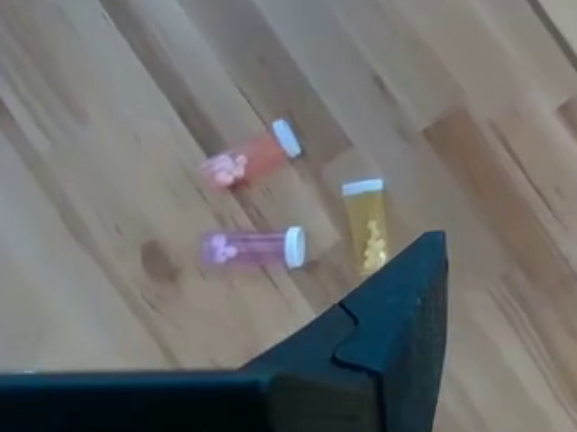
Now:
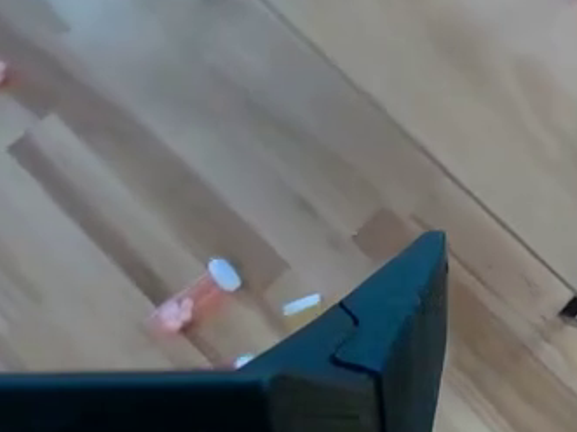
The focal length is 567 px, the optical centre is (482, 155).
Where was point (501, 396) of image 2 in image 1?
[543, 320]
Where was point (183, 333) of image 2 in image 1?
[233, 190]
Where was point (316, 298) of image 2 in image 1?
[377, 184]
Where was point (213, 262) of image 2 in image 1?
[277, 121]
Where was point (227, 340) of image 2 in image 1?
[277, 208]
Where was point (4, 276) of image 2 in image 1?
[49, 89]
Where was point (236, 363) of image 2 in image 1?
[283, 231]
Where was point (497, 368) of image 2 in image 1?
[544, 292]
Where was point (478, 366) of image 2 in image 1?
[526, 287]
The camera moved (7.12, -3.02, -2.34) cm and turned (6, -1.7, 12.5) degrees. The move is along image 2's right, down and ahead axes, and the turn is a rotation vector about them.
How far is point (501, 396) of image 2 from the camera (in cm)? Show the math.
Same point in image 1: (543, 320)
Lens distortion: small
Corrected for the turn = (543, 320) rotated by (-6, 1.7, -12.5) degrees = (605, 367)
Disparity in x = 605 - 501 = 104 px
Pixels from centre = 605 - 482 = 123 px
Depth = (focal length × move right - pixels from centre × move ahead) / disparity = (567 × 7.12 - 123 × (-2.34)) / 104 = (4037.04 - (-287.82)) / 104 = 4324.86 / 104 = 41.6 cm
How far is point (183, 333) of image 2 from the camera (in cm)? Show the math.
Same point in image 1: (233, 190)
Lens distortion: small
Corrected for the turn = (233, 190) rotated by (-6, 1.7, -12.5) degrees = (269, 301)
Disparity in x = 269 - 183 = 86 px
Pixels from centre = 269 - 482 = -213 px
Depth = (focal length × move right - pixels from centre × move ahead) / disparity = (567 × 7.12 - (-213) × (-2.34)) / 86 = (4037.04 - 498.42) / 86 = 3538.62 / 86 = 41.1 cm
